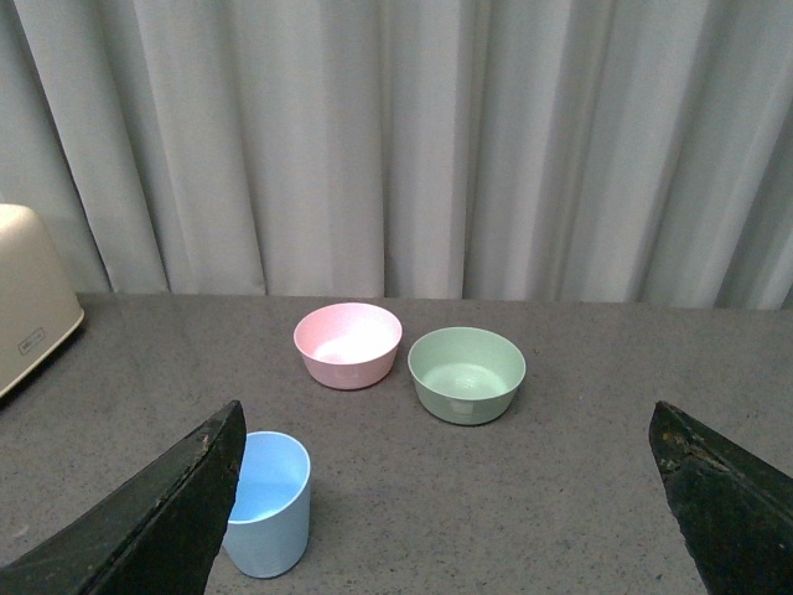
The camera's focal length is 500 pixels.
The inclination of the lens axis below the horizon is 30 deg.
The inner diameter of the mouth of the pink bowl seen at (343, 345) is 11.1cm.
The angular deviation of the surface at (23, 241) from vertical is 4 deg.
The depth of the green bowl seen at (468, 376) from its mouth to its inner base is 4.1cm.
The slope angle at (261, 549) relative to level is 83 deg.
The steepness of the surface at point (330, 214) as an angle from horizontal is 87 deg.
